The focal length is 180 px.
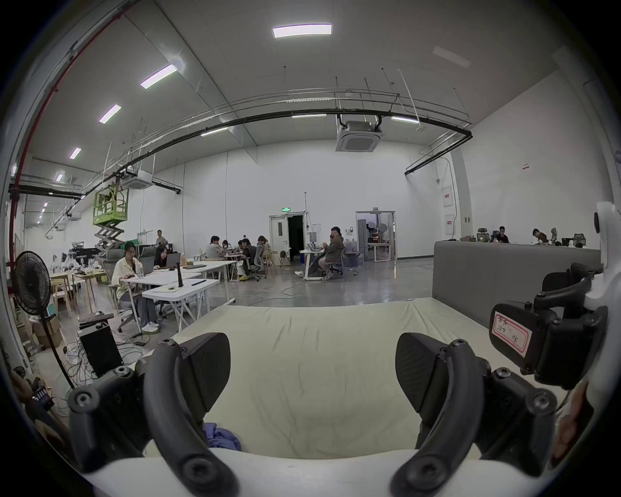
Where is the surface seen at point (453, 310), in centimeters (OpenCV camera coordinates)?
(106.6, 45.7, 106.0)

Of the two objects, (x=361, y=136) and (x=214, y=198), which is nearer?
(x=361, y=136)

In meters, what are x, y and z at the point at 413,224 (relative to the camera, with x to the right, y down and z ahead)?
(4.306, -1.051, 6.939)

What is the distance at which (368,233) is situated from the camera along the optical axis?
7.241 metres

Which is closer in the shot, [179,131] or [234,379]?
[234,379]

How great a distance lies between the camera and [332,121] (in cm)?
554.1

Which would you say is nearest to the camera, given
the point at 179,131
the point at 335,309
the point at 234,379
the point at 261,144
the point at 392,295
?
the point at 234,379

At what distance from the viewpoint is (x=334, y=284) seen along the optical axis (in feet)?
13.560

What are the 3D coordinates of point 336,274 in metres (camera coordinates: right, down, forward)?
(0.749, 0.737, 5.259)

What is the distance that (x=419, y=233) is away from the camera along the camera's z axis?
273.15 inches

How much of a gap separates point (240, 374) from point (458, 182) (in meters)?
8.537

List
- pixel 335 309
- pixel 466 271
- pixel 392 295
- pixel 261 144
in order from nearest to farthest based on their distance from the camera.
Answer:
pixel 466 271 → pixel 335 309 → pixel 392 295 → pixel 261 144

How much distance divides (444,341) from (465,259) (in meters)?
0.602

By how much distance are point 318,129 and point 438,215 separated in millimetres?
6207

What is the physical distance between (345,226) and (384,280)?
10.872ft

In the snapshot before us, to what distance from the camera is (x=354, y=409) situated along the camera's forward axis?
1.515 feet

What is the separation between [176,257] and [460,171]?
30.623ft

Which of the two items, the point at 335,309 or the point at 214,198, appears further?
the point at 214,198

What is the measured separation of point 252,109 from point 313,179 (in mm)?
3568

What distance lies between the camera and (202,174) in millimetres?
7259

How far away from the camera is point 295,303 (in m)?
2.981

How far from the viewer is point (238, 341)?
0.953 m

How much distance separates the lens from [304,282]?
175.69 inches
